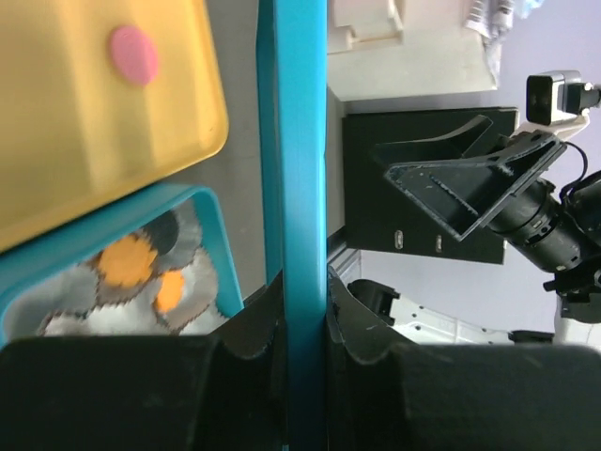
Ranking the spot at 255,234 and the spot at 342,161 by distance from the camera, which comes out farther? spot at 342,161
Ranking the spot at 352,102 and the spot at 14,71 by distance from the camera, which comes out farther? spot at 352,102
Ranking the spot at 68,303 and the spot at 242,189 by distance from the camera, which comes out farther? spot at 242,189
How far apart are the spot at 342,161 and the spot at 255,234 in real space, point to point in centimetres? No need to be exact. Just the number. 34
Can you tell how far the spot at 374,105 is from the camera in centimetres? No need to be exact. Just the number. 76
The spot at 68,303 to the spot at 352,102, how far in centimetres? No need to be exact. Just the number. 66
